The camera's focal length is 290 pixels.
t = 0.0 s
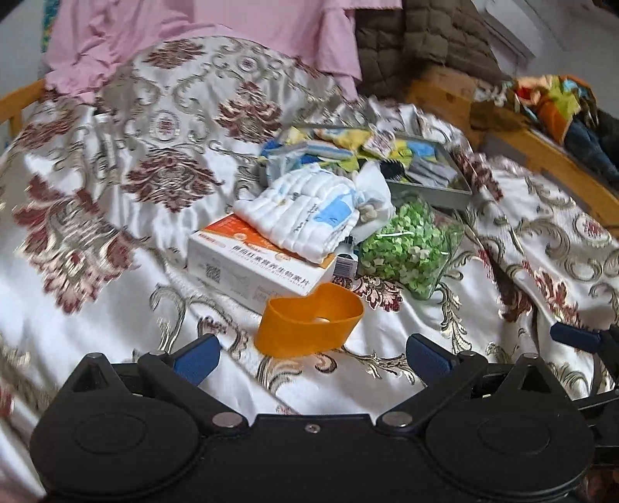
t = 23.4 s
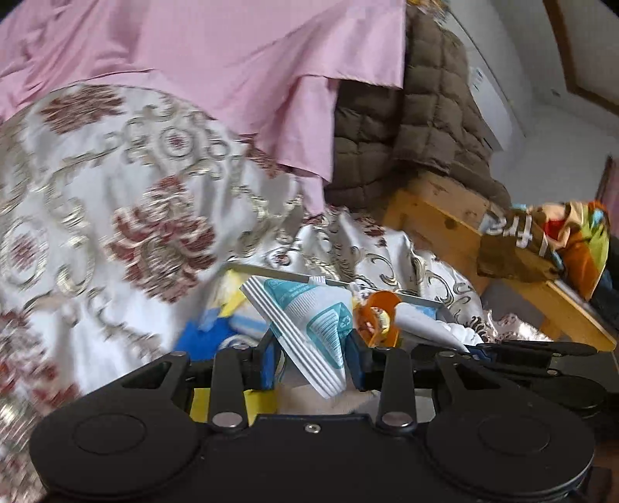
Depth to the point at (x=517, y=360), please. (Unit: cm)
I'd estimate 17.7 cm.
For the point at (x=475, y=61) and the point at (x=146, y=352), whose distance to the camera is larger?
Looks like the point at (x=475, y=61).
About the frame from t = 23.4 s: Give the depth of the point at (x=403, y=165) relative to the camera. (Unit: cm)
Roughly 64.7 cm.
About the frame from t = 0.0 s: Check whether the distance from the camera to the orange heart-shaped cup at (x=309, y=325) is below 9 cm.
No.
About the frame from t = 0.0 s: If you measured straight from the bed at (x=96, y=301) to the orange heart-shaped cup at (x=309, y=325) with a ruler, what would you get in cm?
They're about 17.2 cm apart.
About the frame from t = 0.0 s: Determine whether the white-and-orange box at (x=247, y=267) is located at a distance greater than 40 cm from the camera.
No.
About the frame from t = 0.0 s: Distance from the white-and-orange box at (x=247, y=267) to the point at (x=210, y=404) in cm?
Approximately 18.3 cm.
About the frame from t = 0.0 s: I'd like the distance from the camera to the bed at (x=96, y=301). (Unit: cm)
Roughly 18.3 cm from the viewpoint.
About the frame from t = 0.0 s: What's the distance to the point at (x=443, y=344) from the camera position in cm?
27.7 cm or so.
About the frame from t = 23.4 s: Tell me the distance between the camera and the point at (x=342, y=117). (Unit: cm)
Roughly 65.6 cm.
